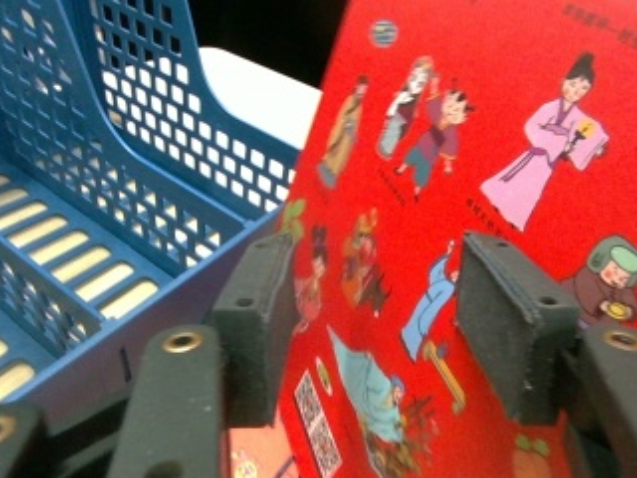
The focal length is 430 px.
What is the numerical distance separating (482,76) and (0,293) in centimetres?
26.3

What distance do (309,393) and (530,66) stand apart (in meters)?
0.15

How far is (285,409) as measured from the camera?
0.21 metres

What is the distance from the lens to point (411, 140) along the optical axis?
5.79 inches

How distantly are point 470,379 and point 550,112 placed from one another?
0.07 meters

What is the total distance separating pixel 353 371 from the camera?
165 millimetres

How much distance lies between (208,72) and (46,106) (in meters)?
0.32

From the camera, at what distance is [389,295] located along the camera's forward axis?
0.15 metres

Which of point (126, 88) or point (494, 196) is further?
point (126, 88)

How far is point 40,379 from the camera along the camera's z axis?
150mm

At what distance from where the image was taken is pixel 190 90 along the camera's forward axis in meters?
0.32

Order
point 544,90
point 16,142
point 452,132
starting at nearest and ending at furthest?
point 544,90, point 452,132, point 16,142

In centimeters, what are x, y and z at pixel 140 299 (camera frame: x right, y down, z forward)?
(-11.6, 4.0, 28.8)

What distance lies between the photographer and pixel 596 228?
97 mm

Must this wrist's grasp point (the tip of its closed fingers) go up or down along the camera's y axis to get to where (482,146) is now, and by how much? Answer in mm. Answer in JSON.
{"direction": "up", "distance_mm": 34}

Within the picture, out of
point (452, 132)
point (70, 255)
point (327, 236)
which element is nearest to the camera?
point (452, 132)

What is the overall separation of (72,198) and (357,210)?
0.26m

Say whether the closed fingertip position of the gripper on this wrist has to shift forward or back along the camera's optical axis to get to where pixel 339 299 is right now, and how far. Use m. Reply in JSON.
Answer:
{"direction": "forward", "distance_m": 0.063}

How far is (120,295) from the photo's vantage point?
0.944 ft

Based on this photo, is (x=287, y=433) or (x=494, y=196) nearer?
(x=494, y=196)

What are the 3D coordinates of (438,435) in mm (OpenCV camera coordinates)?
(37, 60, 130)

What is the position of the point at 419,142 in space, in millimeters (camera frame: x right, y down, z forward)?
(34, -32, 144)

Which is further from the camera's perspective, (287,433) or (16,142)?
(16,142)

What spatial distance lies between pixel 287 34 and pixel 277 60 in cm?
9.8

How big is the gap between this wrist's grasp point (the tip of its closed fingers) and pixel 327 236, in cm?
7.5

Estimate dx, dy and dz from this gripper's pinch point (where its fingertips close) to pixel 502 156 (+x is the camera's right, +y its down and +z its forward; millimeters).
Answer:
(36, -30, 4)

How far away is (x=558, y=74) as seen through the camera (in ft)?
0.34
